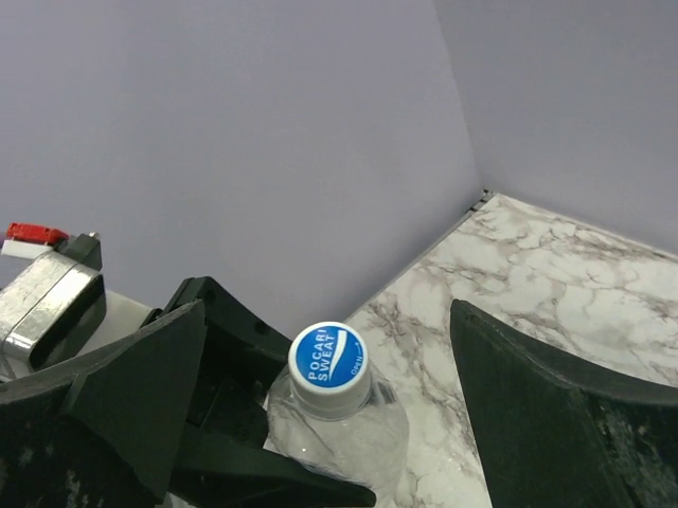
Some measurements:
Prompt: how far away is the bottle from the gripper's fingertips in x, y and z? use inches and camera axes x right, y down, z forward, measuring from the fingertips.
Response: (0.2, 1.7, 0.4)

